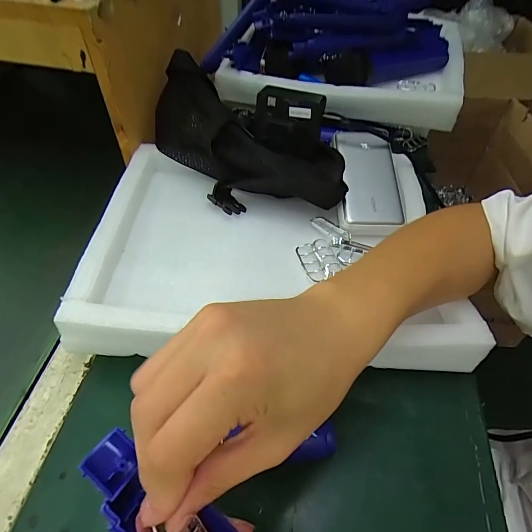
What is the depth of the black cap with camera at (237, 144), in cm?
45.3
